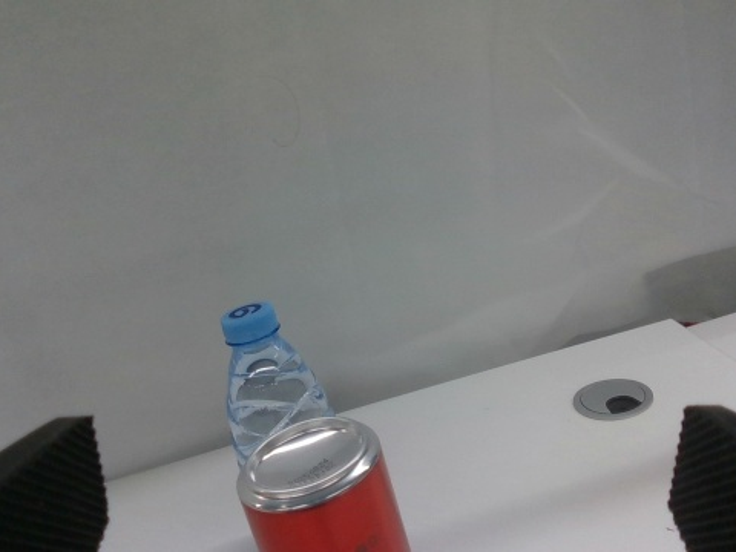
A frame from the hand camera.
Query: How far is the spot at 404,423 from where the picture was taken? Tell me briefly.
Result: Its depth is about 55.4 centimeters.
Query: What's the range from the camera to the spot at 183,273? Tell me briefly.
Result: It's roughly 56.7 centimeters from the lens.
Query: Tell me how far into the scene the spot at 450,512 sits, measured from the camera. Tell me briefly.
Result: About 44.2 centimeters.
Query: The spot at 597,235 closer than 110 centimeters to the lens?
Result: yep
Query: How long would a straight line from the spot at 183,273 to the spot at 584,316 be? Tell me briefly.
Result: Around 36.7 centimeters.
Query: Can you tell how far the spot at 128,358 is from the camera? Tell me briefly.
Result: 57.7 centimeters.
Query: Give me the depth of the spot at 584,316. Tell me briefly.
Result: Its depth is about 65.4 centimeters.
